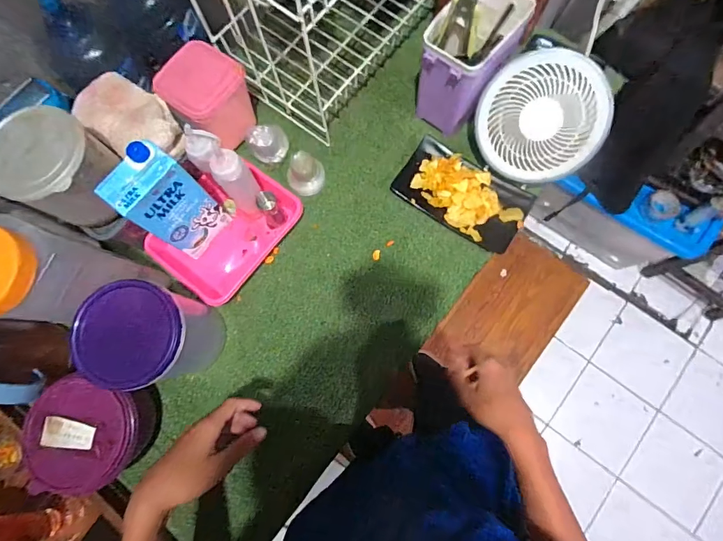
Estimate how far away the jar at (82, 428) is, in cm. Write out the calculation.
Endpoints: (21, 429), (159, 429)
True size ≈ 19.8 cm
Apparent size = 159 - 21 = 138 px
Focal length ≈ 390 px
Distance = focal length * true size / apparent size = 390 * 19.8 / 138 = 56.0 cm
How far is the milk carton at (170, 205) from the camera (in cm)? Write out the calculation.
Endpoints: (117, 165), (213, 238)
True size ≈ 17.8 cm
Apparent size = sqrt((213 - 117)^2 + (238 - 165)^2) = 121 px
Distance = focal length * true size / apparent size = 390 * 17.8 / 121 = 57.4 cm
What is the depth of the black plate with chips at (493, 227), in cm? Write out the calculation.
Endpoints: (404, 164), (517, 228)
True size ≈ 21.8 cm
Apparent size = sqrt((517 - 404)^2 + (228 - 164)^2) = 130 px
Distance = focal length * true size / apparent size = 390 * 21.8 / 130 = 65.4 cm
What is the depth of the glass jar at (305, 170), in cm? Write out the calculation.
Endpoints: (305, 151), (305, 196)
True size ≈ 7.7 cm
Apparent size = 196 - 151 = 45 px
Distance = focal length * true size / apparent size = 390 * 7.7 / 45 = 66.7 cm
